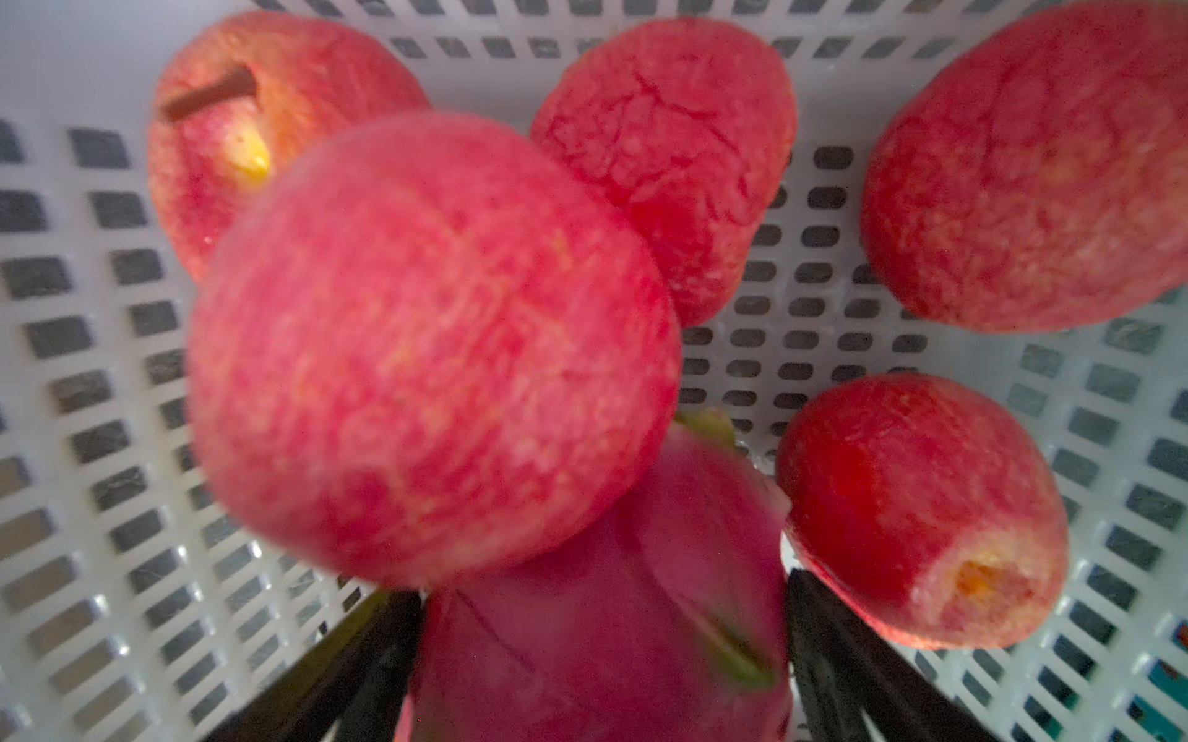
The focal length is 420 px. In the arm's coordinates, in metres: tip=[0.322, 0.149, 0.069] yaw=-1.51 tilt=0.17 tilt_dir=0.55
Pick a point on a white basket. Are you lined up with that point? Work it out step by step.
White basket: at (158, 611)
Where the gripper would land: (595, 594)
Offset right in the picture ≈ -0.103 m
Offset up in the picture ≈ -0.007 m
Picture right, in the arm's axes = (cos(yaw), sin(yaw)) = (cos(-1.51), sin(-1.51)) = (0.061, -0.998)
Picture up, in the arm's axes = (-sin(yaw), cos(yaw)) = (0.998, 0.061)
Move = offset right × picture right + offset up × picture up = -0.103 × (0.061, -0.998) + (-0.007) × (0.998, 0.061) = (-0.013, 0.102) m
New position = tip + move = (0.322, 0.149) + (-0.013, 0.102) = (0.309, 0.251) m
Distance to move = √((-0.013)² + 0.102²) = 0.103 m
Lined up (within 0.02 m)? 0.103 ≥ 0.02, so no
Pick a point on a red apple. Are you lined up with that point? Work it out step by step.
Red apple: at (278, 78)
Where the gripper would land: (595, 594)
Offset right in the picture ≈ -0.053 m
Offset up in the picture ≈ 0.096 m
Picture right, in the arm's axes = (cos(yaw), sin(yaw)) = (cos(-1.51), sin(-1.51)) = (0.061, -0.998)
Picture up, in the arm's axes = (-sin(yaw), cos(yaw)) = (0.998, 0.061)
Move = offset right × picture right + offset up × picture up = -0.053 × (0.061, -0.998) + 0.096 × (0.998, 0.061) = (0.093, 0.059) m
New position = tip + move = (0.322, 0.149) + (0.093, 0.059) = (0.415, 0.208) m
Distance to move = √(0.093² + 0.059²) = 0.110 m
Lined up (within 0.02 m)? 0.110 ≥ 0.02, so no
